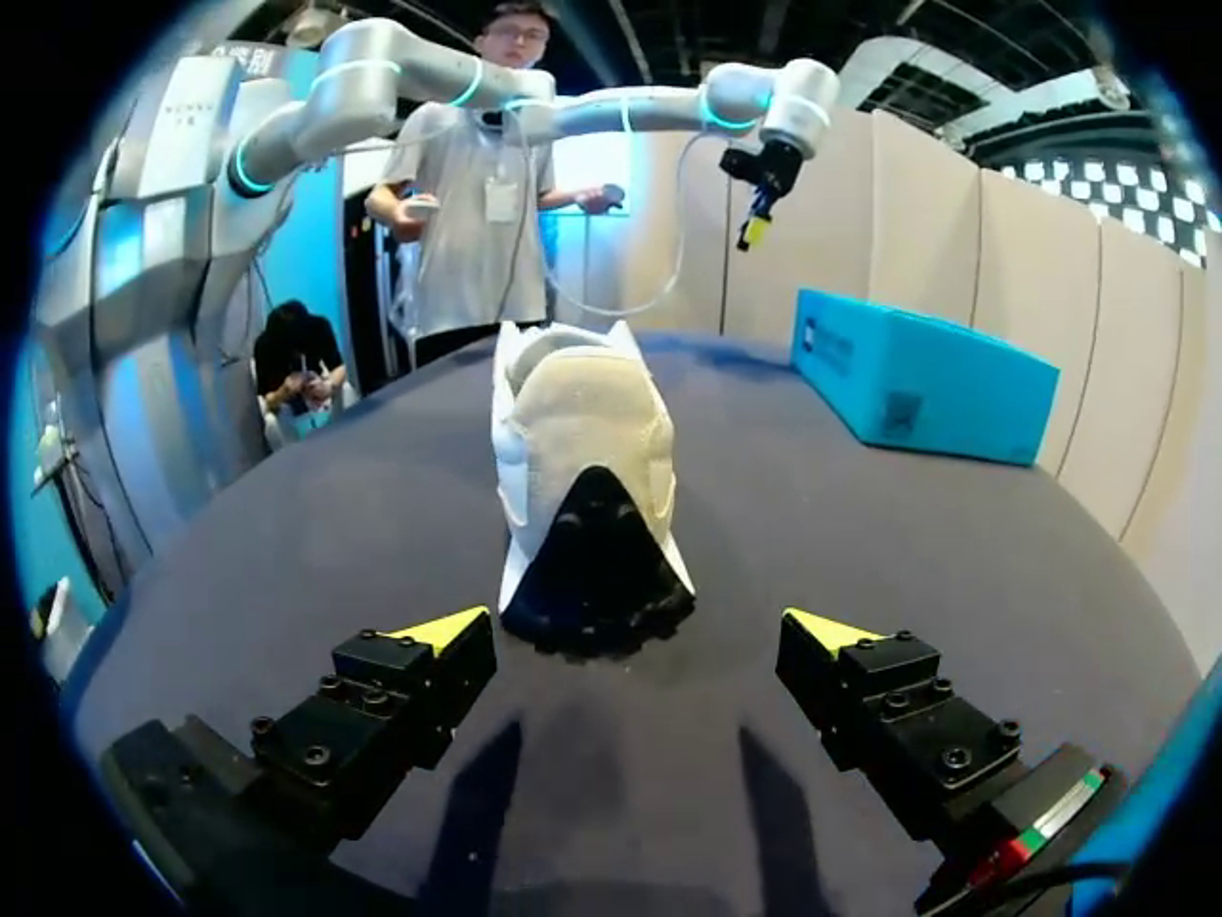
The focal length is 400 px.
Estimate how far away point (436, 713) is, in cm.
7.7
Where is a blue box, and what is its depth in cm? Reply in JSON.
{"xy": [919, 383], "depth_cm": 33.0}
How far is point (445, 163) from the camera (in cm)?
64.6
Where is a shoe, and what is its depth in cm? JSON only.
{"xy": [583, 430], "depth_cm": 13.4}
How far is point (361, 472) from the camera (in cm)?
29.5
